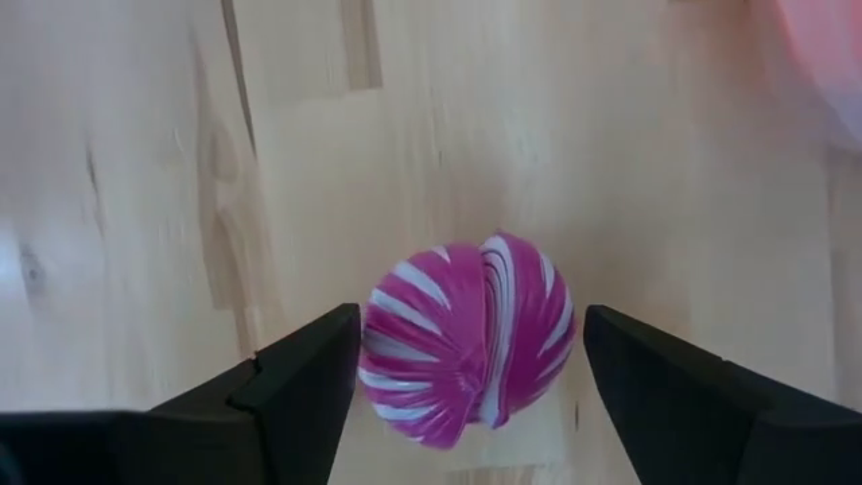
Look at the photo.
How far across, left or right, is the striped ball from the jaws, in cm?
0.3 cm left.
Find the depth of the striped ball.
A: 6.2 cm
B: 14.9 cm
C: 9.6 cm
C
